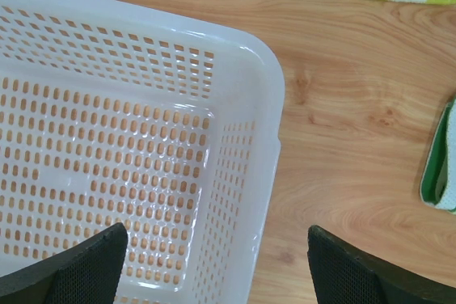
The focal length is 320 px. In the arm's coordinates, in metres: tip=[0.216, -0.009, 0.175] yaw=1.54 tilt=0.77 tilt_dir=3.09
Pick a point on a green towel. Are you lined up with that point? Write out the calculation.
Green towel: at (445, 187)
Where the gripper would land if it went straight down: (215, 202)
Offset right in the image ≈ 0.217 m
Offset up in the image ≈ 0.013 m
Image right, in the arm's axes = (cos(yaw), sin(yaw)) = (cos(1.54), sin(1.54)) = (0.031, 1.000)
Image up, in the arm's axes = (-sin(yaw), cos(yaw)) = (-1.000, 0.031)
Move = offset right × image right + offset up × image up = 0.217 × (0.031, 1.000) + 0.013 × (-1.000, 0.031) = (-0.006, 0.217) m
Target = tip + move = (0.216, -0.009) + (-0.006, 0.217) = (0.210, 0.208) m
Distance to move = √((-0.006)² + 0.217²) = 0.217 m
Lined up (within 0.02 m)? 0.217 ≥ 0.02, so no
